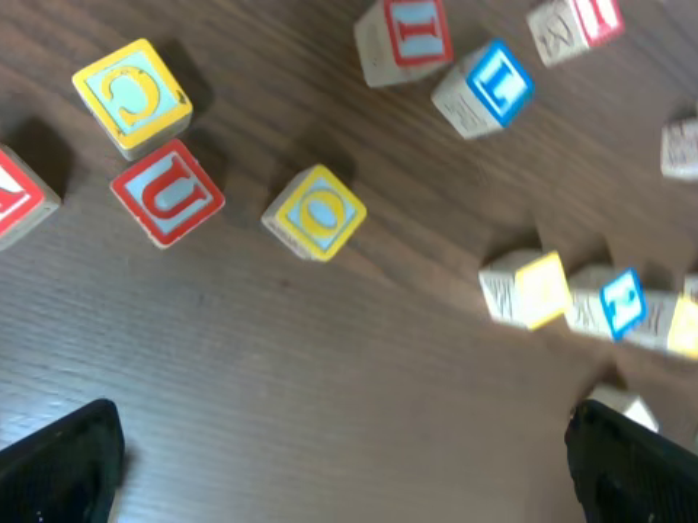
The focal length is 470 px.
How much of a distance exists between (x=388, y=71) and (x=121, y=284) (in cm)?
14.7

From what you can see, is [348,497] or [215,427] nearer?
[215,427]

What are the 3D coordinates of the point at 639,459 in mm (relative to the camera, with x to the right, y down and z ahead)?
(45, 31, 74)

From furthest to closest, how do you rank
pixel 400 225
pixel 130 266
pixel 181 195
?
pixel 400 225, pixel 130 266, pixel 181 195

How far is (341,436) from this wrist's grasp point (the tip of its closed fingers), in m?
0.149

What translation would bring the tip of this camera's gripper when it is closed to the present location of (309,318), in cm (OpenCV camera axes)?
(-1.7, -0.7, 13.0)

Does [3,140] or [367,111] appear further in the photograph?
[367,111]

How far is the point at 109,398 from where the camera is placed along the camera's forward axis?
195mm

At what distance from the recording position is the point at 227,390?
0.213 meters

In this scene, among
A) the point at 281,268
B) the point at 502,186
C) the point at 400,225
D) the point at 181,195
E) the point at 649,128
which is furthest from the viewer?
the point at 649,128

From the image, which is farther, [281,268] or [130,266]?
[281,268]

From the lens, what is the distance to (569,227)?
282 millimetres

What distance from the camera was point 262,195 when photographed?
0.214 meters

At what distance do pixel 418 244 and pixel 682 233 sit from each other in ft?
0.670

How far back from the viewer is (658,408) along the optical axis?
31.8 centimetres

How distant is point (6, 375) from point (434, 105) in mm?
227

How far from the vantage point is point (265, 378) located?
0.718 ft

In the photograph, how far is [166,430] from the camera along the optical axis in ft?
0.669

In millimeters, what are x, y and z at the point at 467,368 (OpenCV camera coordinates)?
(65, 59, 260)

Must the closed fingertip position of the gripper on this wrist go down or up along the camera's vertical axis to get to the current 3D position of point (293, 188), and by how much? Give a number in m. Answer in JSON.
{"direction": "up", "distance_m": 0.064}

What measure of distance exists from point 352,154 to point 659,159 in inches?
8.49

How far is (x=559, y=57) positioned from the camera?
26.1 centimetres

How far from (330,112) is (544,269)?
13.0cm

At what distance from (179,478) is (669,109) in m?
0.360

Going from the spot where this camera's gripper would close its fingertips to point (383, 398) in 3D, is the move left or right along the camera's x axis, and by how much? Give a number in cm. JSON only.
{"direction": "right", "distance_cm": 2.0}

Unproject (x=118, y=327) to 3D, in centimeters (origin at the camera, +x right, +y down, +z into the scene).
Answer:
(-9.6, 2.8, 19.5)

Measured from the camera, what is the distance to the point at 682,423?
328 mm
